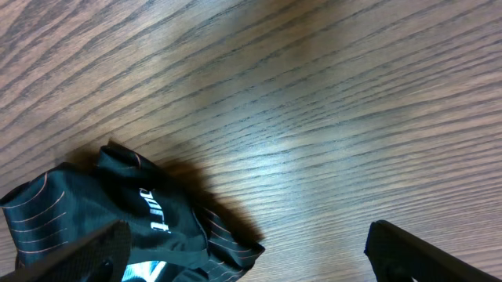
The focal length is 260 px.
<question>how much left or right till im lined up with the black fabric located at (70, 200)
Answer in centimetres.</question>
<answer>11.3 left</answer>
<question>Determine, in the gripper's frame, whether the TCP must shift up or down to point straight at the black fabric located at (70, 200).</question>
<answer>down</answer>
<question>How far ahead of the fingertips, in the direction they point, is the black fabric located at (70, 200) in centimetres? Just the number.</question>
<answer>5.6</answer>
